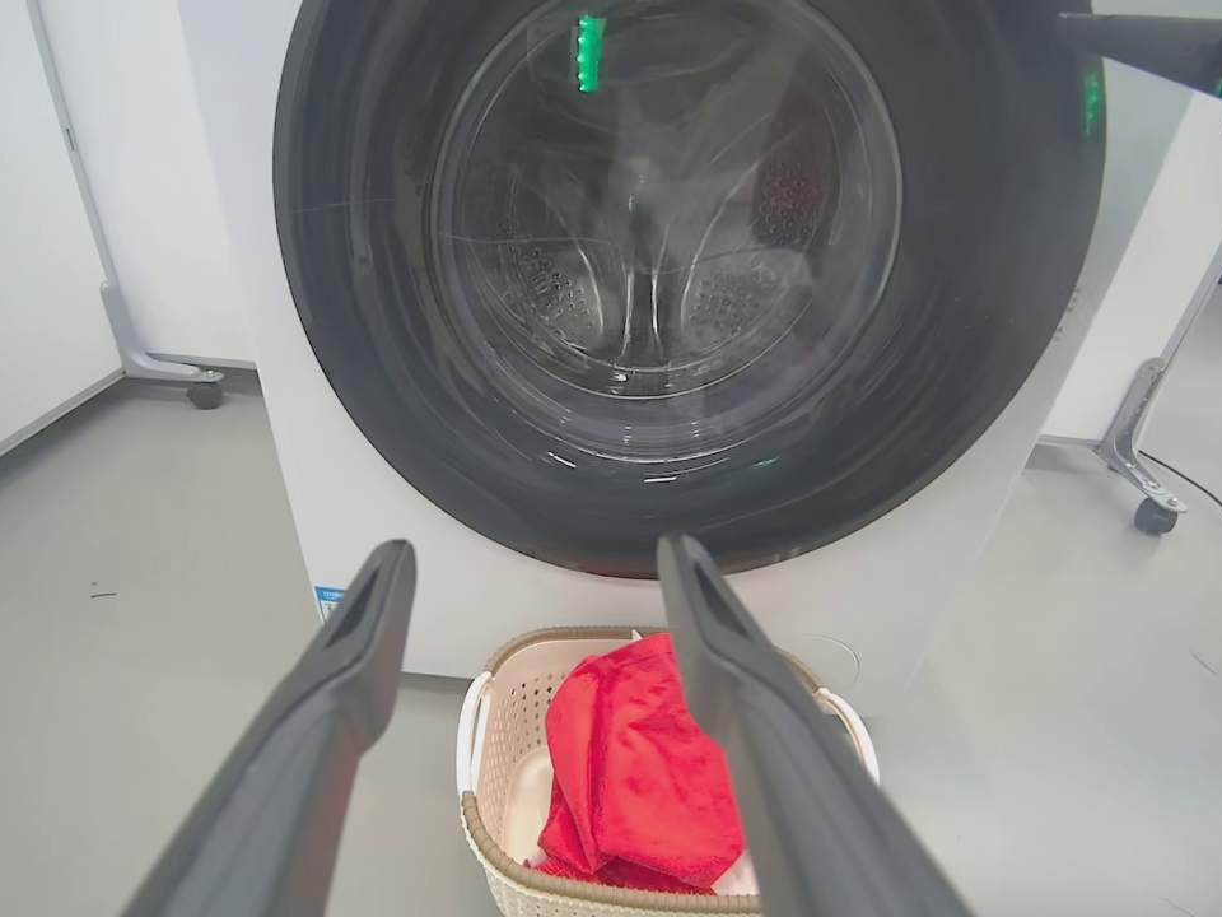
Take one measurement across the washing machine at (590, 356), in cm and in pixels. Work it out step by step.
Real span ≈ 58.9 cm
Edge pixels: (259, 356), (1069, 356)
Span in pixels = 1069 − 259 = 810 px
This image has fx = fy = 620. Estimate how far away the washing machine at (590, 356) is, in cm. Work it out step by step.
Depth = focal length × real span / span in pixels = 620 × 58.9 / 810 = 45.1 cm
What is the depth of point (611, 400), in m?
0.487
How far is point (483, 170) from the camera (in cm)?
42.9
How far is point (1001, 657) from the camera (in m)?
0.820
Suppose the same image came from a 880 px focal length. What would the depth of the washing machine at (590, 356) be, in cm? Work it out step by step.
Depth = focal length × real span / span in pixels = 880 × 58.9 / 810 = 64.0 cm
